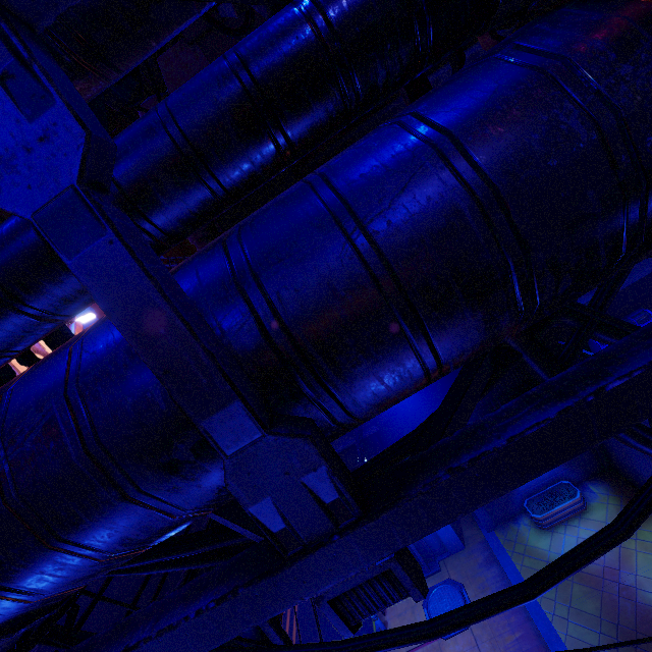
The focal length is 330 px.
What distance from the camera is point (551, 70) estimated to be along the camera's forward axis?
4.12 ft

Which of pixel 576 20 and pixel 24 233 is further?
pixel 24 233

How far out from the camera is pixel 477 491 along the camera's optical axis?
3.98ft

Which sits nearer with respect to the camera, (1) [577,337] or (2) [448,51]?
(2) [448,51]

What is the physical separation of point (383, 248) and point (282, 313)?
0.49m

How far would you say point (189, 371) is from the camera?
1064 millimetres

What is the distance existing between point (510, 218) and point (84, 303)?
2664 mm

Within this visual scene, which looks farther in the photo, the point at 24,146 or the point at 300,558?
the point at 300,558

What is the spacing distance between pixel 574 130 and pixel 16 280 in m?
2.97

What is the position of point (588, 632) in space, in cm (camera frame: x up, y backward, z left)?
(-1010, -1076, -866)

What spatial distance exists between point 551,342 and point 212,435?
18.3 metres

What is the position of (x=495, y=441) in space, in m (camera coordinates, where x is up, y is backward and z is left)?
(-0.43, -1.21, -0.63)

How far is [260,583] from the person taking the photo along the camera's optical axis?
1.29 m

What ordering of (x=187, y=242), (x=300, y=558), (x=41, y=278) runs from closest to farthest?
(x=300, y=558), (x=41, y=278), (x=187, y=242)

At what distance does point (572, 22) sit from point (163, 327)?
199 cm

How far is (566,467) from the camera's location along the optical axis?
14.7 metres

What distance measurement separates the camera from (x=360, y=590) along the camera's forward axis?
134cm

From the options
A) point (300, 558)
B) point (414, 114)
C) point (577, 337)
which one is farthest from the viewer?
point (577, 337)

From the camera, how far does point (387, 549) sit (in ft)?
4.14

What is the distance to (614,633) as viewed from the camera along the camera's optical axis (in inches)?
410

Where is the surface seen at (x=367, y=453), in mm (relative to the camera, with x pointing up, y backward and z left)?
(-5803, -14797, -1873)

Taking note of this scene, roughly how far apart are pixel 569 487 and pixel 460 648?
782cm

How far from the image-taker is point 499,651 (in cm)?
1165
